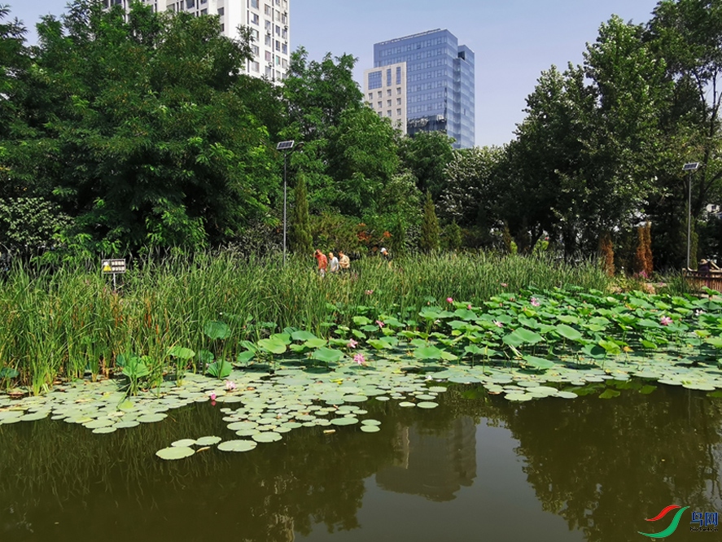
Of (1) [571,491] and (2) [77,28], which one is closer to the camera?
(1) [571,491]

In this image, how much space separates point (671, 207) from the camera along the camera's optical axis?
25188 mm

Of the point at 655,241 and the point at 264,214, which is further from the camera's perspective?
the point at 655,241

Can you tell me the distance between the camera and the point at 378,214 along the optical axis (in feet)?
76.7

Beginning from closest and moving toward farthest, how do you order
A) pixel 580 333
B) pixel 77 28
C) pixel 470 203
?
pixel 580 333
pixel 77 28
pixel 470 203

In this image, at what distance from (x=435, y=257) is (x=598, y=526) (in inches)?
285

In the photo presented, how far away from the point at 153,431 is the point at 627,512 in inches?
106

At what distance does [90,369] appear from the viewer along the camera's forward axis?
15.9 feet

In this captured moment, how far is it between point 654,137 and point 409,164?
18262mm

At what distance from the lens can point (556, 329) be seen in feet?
17.2

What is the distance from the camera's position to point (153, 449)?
3137 mm

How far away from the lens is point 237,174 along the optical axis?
1384 cm

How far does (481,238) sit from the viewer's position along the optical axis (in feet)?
91.1

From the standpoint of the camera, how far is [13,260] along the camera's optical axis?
5.57 metres

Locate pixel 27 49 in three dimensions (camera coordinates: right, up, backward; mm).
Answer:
(-10049, 6679, -16328)

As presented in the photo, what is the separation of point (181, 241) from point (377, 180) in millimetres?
11744

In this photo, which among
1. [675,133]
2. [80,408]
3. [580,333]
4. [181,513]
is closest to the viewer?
[181,513]

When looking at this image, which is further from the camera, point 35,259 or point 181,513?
point 35,259

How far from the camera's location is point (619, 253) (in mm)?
23562

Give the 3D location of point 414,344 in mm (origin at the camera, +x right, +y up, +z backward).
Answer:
(624, -855, -6297)

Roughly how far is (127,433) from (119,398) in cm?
83

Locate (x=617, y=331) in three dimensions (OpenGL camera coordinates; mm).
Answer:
(3112, -736, -6582)

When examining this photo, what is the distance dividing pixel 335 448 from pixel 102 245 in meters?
11.5
